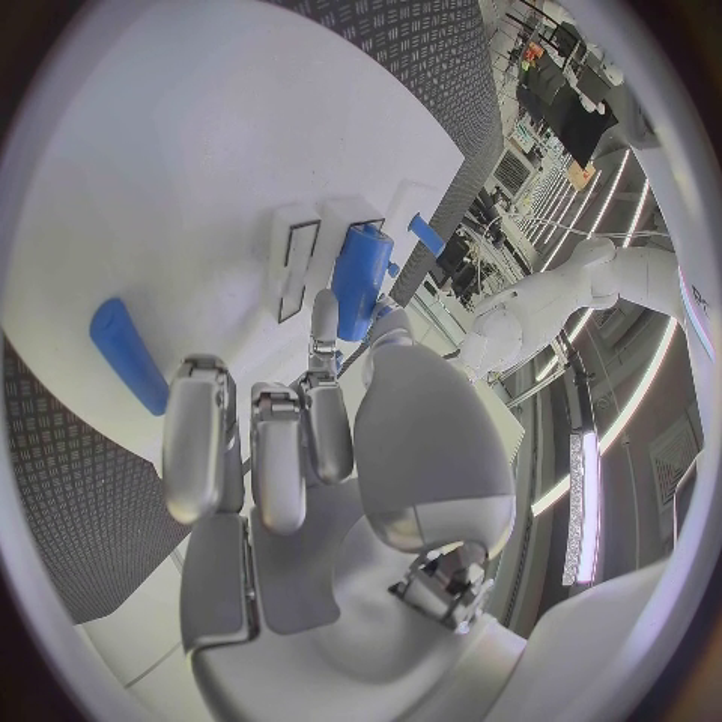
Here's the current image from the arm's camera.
Input: Could you estimate how far the point at (492,224) is from the camera? Roughly is fine.
Output: About 547 mm.
Input: Who's closer to the camera, the point at (294,145) or the point at (236,300)?
Output: The point at (294,145).
Input: Give me the depth of the point at (346,257). Roughly is fine.
Output: About 112 mm.
